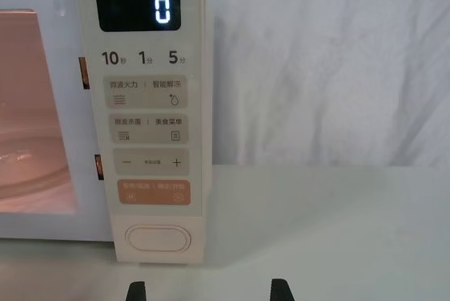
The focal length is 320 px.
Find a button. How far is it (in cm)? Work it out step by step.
Location: (146, 238)
Endpoints: (126, 238), (190, 238)
Size in pixels = 190 - 126 = 64 px
Real size ~ 5.6 cm
Depth = focal length * real size / size in pixels = 320 * 5.6 / 64 = 28.0 cm
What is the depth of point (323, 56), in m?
0.51
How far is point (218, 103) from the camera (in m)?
0.55
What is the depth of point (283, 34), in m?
0.50
